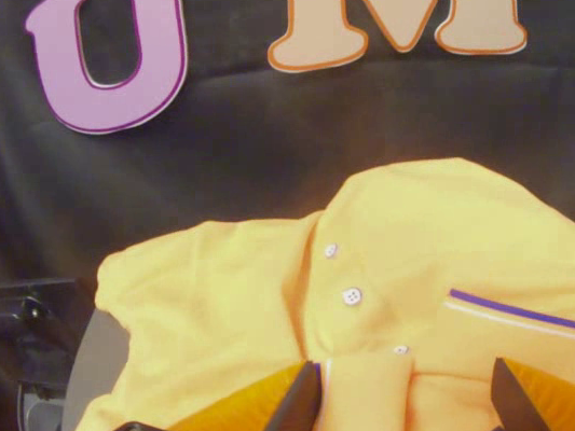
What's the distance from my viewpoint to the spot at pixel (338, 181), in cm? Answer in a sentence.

The distance from the camera to the spot at pixel (338, 181) is 48.9 cm.

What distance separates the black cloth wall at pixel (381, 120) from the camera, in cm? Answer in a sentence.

Measured from the camera, the black cloth wall at pixel (381, 120) is 43.3 cm away.

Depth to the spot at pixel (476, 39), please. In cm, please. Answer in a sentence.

The spot at pixel (476, 39) appears at a camera distance of 35.1 cm.

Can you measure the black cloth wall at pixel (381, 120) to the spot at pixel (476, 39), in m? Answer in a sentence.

The black cloth wall at pixel (381, 120) and the spot at pixel (476, 39) sit about 0.178 m from each other.

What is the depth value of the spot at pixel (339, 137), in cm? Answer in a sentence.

Relative to the camera, the spot at pixel (339, 137) sits at a depth of 45.1 cm.

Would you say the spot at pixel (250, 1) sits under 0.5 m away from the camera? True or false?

true

